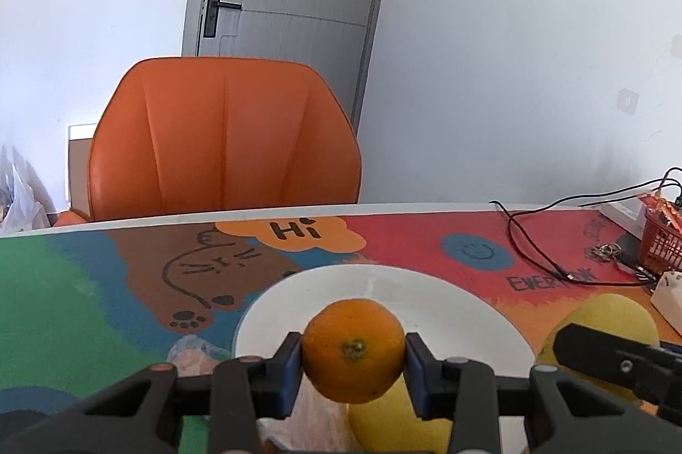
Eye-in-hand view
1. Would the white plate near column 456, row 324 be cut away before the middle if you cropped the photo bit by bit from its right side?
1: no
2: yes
2: yes
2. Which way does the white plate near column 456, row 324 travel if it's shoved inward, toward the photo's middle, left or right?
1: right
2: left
2: left
